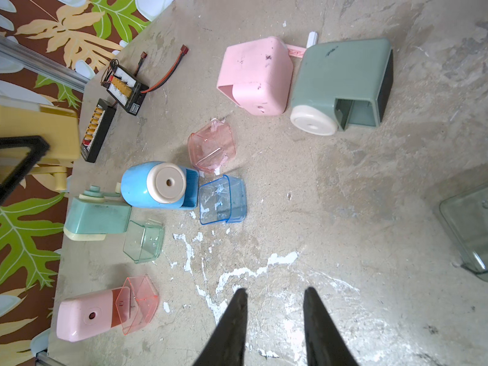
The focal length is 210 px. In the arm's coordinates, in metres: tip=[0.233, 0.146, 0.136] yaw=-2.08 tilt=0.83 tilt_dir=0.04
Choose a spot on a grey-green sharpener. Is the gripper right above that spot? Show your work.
Grey-green sharpener: at (339, 79)
Spot straight below the gripper: (339, 264)
Error right in the picture ≈ 0.024 m
Error up in the picture ≈ 0.144 m
Picture right, in the arm's axes = (cos(yaw), sin(yaw)) = (cos(-2.08), sin(-2.08)) = (-0.487, -0.873)
Picture up, in the arm's axes = (-sin(yaw), cos(yaw)) = (0.873, -0.487)
Move = error right × picture right + error up × picture up = 0.024 × (-0.487, -0.873) + 0.144 × (0.873, -0.487) = (0.114, -0.091) m
New position = tip + move = (0.233, 0.146) + (0.114, -0.091) = (0.347, 0.055) m
Length of the move = √(0.114² + (-0.091)²) = 0.146 m
Lined up (within 0.02 m)? 0.146 ≥ 0.02, so no
